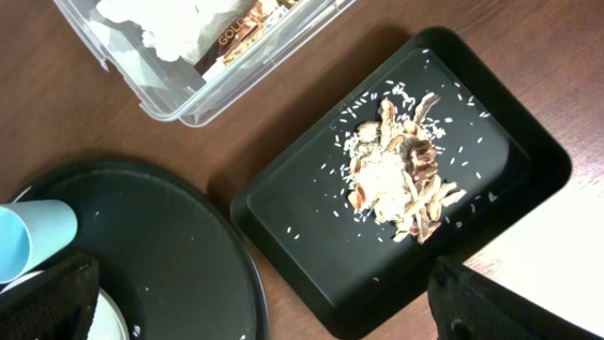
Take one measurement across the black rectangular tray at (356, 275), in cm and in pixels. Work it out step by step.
Real span ≈ 27.7 cm
Opposite edges: (290, 285), (509, 92)
Apparent span = √((509 - 290)² + (285 - 92)²) = 292 px
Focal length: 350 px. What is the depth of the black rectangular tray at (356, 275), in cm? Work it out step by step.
Distance = focal length × real span / apparent span = 350 × 27.7 / 292 = 33.2 cm
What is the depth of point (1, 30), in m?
0.42
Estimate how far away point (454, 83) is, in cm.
34.5
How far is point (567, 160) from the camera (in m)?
0.30
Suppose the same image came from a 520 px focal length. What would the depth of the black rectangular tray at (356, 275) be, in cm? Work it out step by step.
Distance = focal length × real span / apparent span = 520 × 27.7 / 292 = 49.3 cm
